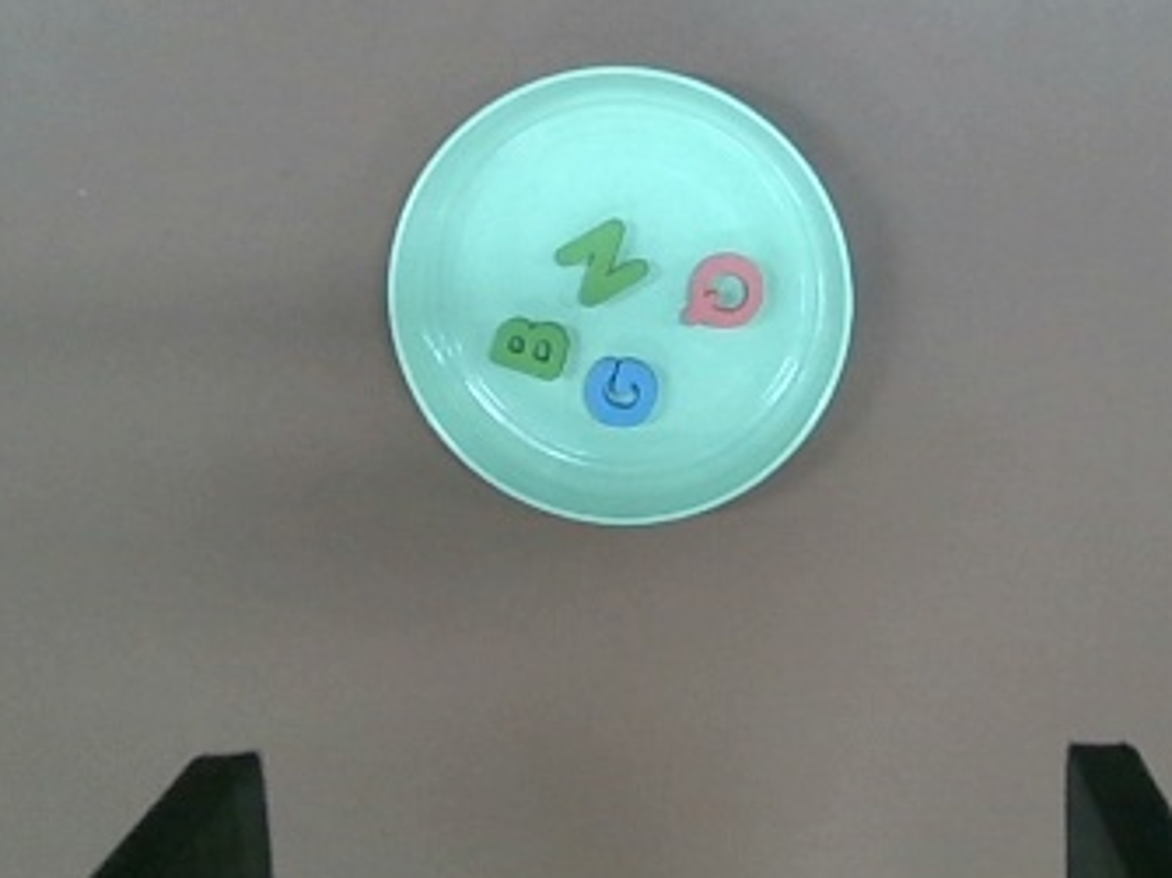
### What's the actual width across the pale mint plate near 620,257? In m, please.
0.198 m wide.

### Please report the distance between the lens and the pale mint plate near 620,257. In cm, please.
About 59.8 cm.

